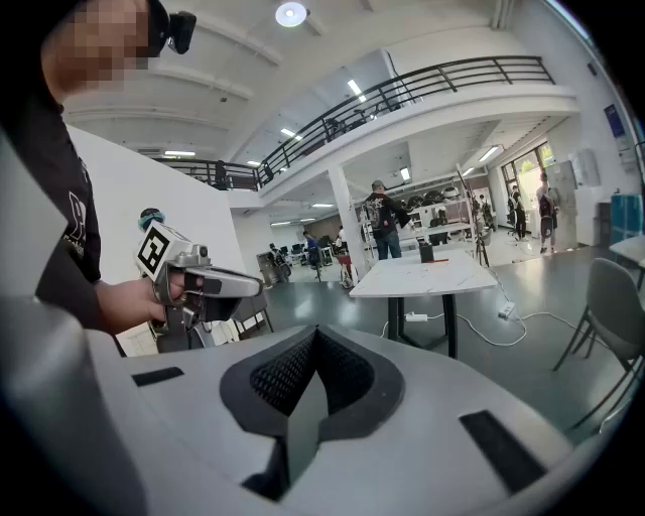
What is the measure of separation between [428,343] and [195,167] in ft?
17.855

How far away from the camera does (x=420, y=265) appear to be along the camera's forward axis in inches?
35.84

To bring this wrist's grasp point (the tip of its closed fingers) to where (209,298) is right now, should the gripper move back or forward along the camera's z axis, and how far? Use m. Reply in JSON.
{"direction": "forward", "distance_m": 0.095}

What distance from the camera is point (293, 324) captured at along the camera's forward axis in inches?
83.66

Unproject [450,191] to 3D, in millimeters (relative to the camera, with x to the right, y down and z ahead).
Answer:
(2156, -1018, 1979)

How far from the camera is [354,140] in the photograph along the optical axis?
238.8 cm

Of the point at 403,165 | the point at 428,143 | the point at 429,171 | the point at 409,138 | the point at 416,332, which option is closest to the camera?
the point at 416,332

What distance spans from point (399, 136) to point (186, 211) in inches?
126.73

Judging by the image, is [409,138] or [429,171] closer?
[409,138]

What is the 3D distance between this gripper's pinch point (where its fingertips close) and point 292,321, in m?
2.341

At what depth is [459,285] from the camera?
51.2 cm

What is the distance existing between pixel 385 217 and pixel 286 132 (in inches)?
168.48

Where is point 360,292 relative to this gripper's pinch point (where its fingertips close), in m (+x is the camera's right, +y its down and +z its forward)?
(0.217, 0.160, 0.684)

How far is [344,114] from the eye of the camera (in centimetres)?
258.5

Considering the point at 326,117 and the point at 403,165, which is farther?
the point at 403,165

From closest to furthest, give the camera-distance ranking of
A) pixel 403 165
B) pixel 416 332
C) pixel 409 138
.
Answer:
pixel 416 332 → pixel 409 138 → pixel 403 165

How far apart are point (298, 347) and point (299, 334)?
0.012m

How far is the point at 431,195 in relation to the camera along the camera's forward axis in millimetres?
2202

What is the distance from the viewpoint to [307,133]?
10.151ft

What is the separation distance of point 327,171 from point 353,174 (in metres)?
1.615

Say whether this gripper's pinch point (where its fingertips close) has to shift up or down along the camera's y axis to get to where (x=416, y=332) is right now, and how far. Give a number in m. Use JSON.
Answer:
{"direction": "down", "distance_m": 0.704}

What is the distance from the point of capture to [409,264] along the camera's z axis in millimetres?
1000

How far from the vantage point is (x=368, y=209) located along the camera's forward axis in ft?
7.753

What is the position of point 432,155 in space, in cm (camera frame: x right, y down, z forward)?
(308.5, -270.0, 322.6)

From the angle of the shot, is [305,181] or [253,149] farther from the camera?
[253,149]

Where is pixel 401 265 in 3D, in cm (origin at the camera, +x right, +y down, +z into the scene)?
(58.8, 9.1, 103.7)

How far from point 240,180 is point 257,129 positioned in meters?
1.709
